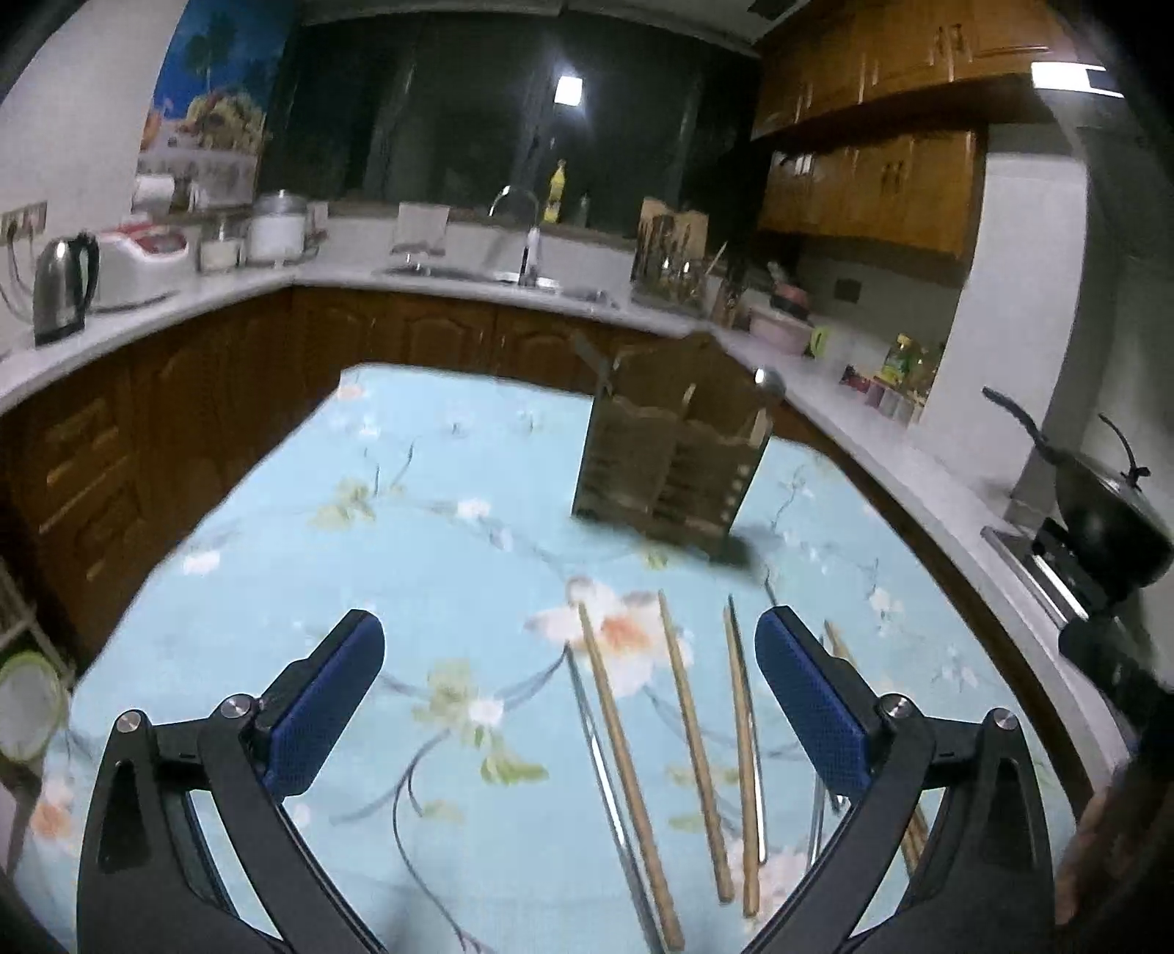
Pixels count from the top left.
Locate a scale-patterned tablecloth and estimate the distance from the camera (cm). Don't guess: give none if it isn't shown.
none
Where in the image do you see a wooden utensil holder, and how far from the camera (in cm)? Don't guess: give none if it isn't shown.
(668,470), 37.0 centimetres
